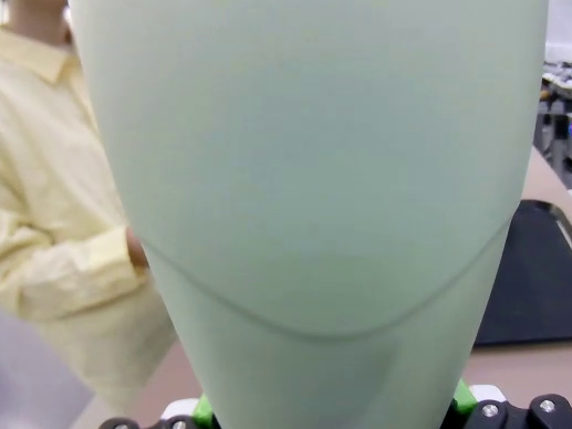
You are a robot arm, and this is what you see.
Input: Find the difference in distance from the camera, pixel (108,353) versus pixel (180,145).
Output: approx. 56.8 centimeters
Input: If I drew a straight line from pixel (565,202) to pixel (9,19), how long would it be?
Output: approx. 99.1 centimeters
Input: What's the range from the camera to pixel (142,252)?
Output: approx. 56.1 centimeters
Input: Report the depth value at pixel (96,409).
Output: approx. 139.8 centimeters
